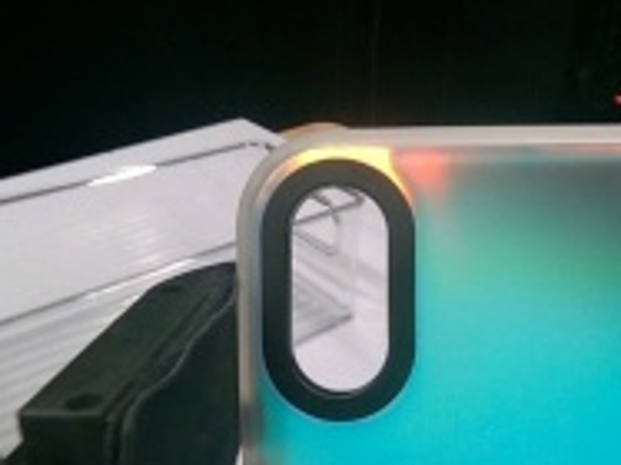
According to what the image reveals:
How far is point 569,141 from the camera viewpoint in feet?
0.256

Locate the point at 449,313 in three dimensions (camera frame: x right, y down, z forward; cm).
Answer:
(1.6, 0.9, 8.1)

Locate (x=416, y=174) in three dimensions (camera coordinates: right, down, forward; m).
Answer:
(0.012, -0.007, 0.081)

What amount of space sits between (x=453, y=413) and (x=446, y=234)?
0.068ft

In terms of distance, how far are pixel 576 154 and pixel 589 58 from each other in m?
1.846

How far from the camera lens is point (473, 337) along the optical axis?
81mm

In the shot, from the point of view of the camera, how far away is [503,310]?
0.263ft

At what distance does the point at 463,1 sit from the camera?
5.250 feet

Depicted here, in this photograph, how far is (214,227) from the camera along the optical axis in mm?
488

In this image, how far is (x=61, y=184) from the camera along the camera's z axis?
0.534 metres

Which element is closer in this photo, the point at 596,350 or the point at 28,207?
the point at 596,350

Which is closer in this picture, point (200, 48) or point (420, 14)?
point (200, 48)

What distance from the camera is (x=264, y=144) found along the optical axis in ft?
2.002

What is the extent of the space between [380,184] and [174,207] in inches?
17.26

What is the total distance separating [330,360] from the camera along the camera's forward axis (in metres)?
0.369

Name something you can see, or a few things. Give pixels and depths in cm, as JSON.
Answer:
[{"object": "phone case", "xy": [532, 426], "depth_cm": 8.0}]

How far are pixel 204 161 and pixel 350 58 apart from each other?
2.858ft

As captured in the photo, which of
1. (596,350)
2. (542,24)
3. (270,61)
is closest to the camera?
(596,350)
